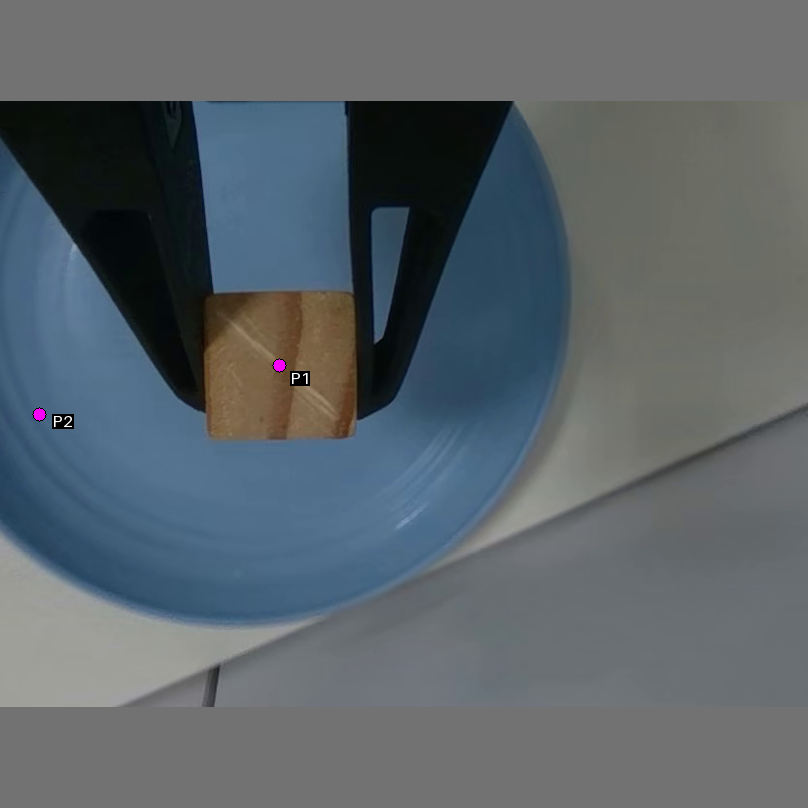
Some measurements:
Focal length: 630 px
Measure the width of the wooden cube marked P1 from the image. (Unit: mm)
27
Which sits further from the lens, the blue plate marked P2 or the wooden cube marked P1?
blue plate
